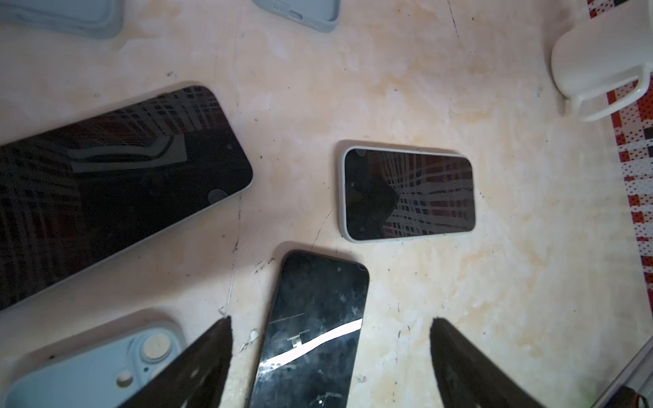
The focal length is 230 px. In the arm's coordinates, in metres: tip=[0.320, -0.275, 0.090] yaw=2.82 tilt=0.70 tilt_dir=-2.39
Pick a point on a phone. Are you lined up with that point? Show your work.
Phone: pixel (309, 347)
Where the gripper would land if it went straight down: (290, 294)
Error right in the image ≈ 0.015 m
Error up in the image ≈ -0.036 m
Image right, in the arm's axes = (cos(yaw), sin(yaw)) = (cos(2.82), sin(2.82)) = (-0.949, 0.316)
Image up, in the arm's axes = (-sin(yaw), cos(yaw)) = (-0.316, -0.949)
Move = error right × image right + error up × image up = 0.015 × (-0.949, 0.316) + (-0.036) × (-0.316, -0.949) = (-0.003, 0.039) m
Target = tip + move = (0.320, -0.275) + (-0.003, 0.039) = (0.317, -0.236) m
Length of the move = √((-0.003)² + 0.039²) = 0.039 m
Lined up (within 0.02 m)? 0.039 ≥ 0.02, so no
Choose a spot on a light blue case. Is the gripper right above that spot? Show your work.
Light blue case: pixel (314, 13)
Where the gripper would land if it went straight down: (290, 294)
Error right in the image ≈ 0.015 m
Error up in the image ≈ 0.211 m
Image right, in the arm's axes = (cos(yaw), sin(yaw)) = (cos(2.82), sin(2.82)) = (-0.949, 0.316)
Image up, in the arm's axes = (-sin(yaw), cos(yaw)) = (-0.316, -0.949)
Move = error right × image right + error up × image up = 0.015 × (-0.949, 0.316) + 0.211 × (-0.316, -0.949) = (-0.081, -0.195) m
Target = tip + move = (0.320, -0.275) + (-0.081, -0.195) = (0.239, -0.470) m
Length of the move = √((-0.081)² + (-0.195)²) = 0.211 m
Lined up (within 0.02 m)? 0.211 ≥ 0.02, so no
